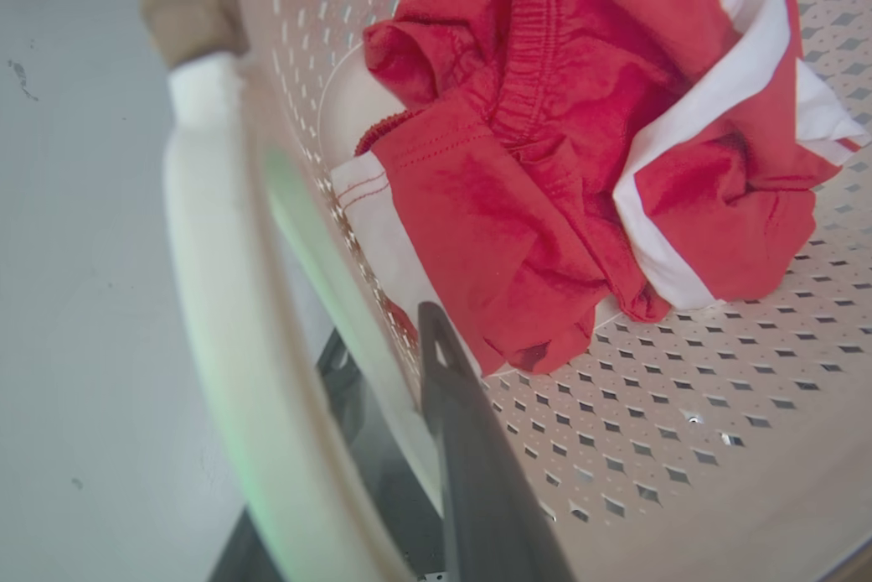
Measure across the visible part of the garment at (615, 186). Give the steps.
True size ~ 24.5 cm
Edges: (335, 186), (812, 186)
Size in pixels = 812 - 335 = 477 px
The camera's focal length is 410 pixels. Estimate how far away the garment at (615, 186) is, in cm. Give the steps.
Depth = focal length * true size / size in pixels = 410 * 24.5 / 477 = 21.1 cm
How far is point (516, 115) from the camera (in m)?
0.20
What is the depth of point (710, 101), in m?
0.17
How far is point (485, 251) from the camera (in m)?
0.21
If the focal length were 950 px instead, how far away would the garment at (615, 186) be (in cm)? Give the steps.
Depth = focal length * true size / size in pixels = 950 * 24.5 / 477 = 48.8 cm
